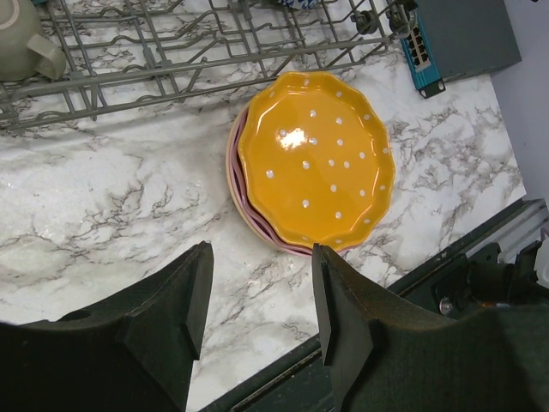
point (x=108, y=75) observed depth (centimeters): 32
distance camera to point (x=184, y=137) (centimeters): 35
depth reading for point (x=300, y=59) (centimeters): 44
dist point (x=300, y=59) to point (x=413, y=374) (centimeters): 45
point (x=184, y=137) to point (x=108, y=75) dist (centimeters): 9
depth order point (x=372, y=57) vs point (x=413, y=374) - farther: point (x=372, y=57)
